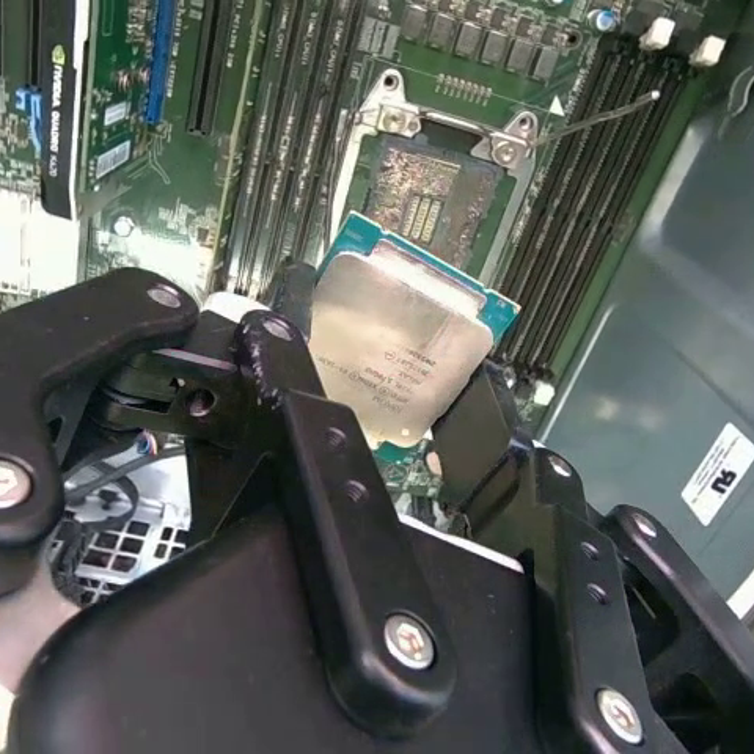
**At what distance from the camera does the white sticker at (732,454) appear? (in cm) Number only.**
19.0

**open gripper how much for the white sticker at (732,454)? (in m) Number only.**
0.013

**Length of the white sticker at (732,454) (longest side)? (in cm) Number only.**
3.0

